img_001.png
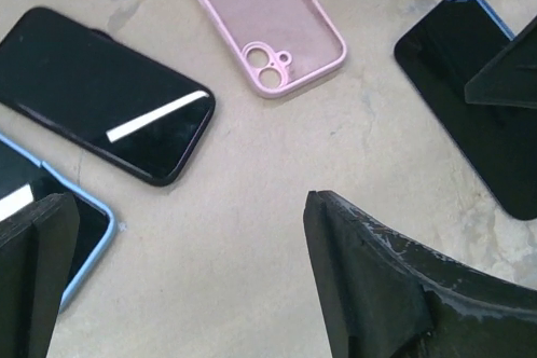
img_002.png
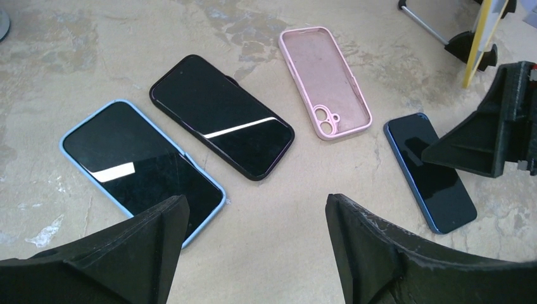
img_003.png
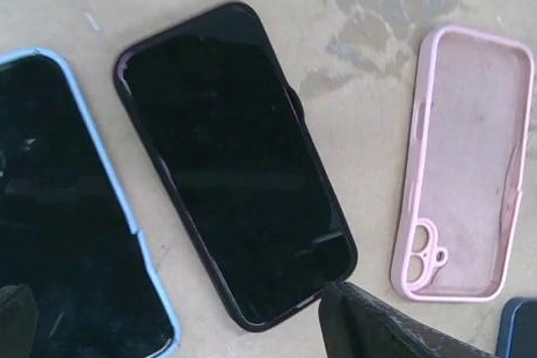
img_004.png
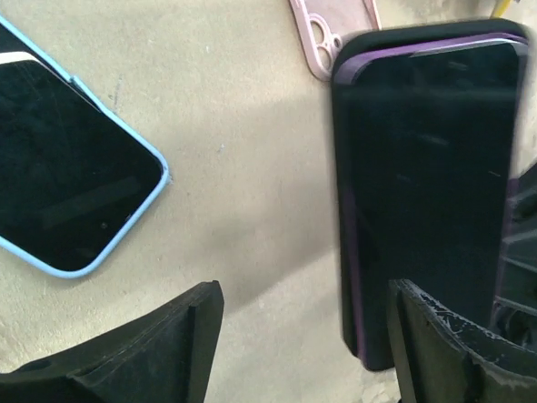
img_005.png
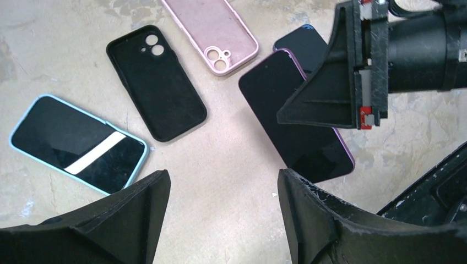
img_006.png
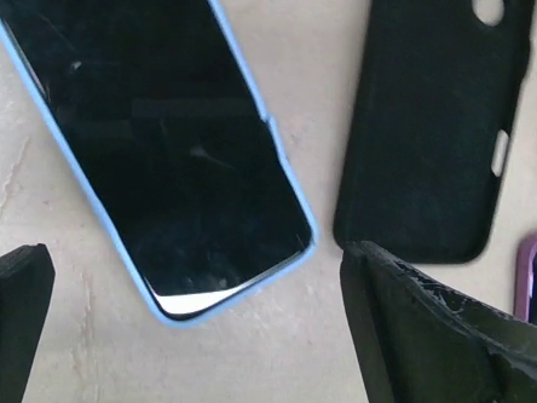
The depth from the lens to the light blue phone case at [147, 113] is 190 millimetres.
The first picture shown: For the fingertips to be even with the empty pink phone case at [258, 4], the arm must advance 219 millimetres.
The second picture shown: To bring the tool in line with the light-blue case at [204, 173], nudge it left.
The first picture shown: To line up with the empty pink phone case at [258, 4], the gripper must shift right.
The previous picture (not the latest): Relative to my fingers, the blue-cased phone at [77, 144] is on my left.
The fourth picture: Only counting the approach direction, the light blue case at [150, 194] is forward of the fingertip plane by 61 millimetres.
